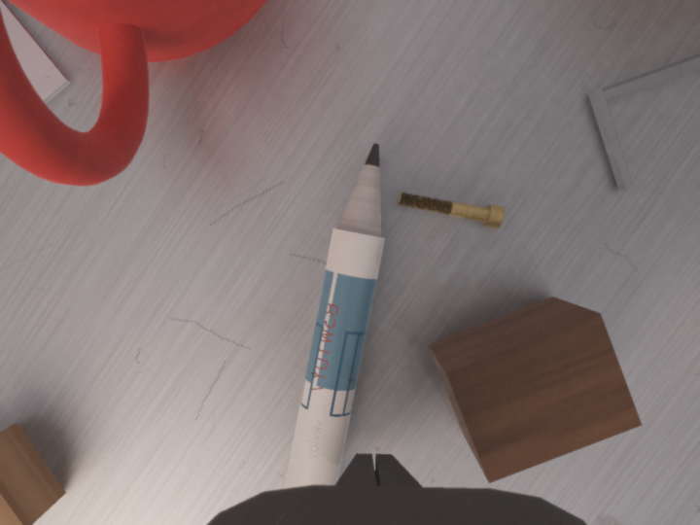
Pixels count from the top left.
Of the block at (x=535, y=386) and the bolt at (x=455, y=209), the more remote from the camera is the bolt.
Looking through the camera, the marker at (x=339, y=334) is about 0.139 metres away.
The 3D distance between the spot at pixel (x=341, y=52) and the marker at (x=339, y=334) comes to 0.075 metres.
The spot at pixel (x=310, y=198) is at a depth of 0.150 metres.
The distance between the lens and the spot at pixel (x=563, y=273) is 0.151 metres.
